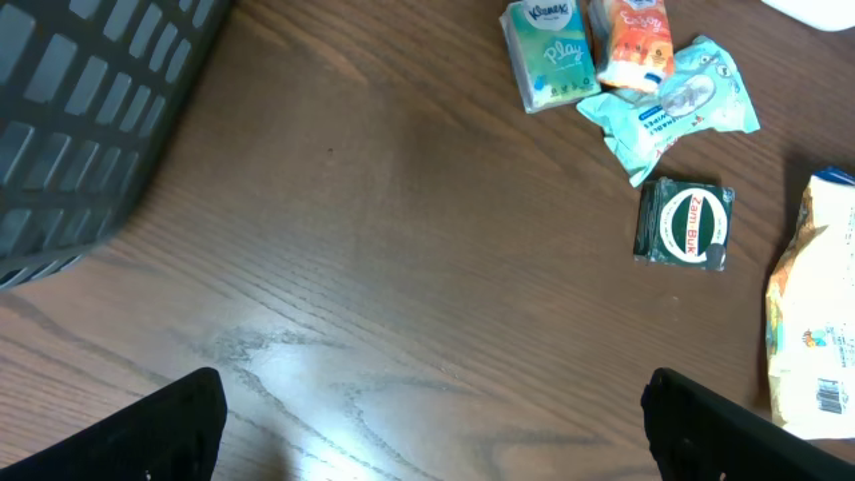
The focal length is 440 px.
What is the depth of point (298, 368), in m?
0.314
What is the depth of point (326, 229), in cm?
31.3
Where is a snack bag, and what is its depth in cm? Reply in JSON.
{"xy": [631, 27], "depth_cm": 28.8}
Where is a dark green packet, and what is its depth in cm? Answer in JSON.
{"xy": [684, 213], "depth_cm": 32.2}
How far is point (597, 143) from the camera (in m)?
0.336
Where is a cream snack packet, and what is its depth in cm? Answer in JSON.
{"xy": [811, 281], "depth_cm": 34.0}
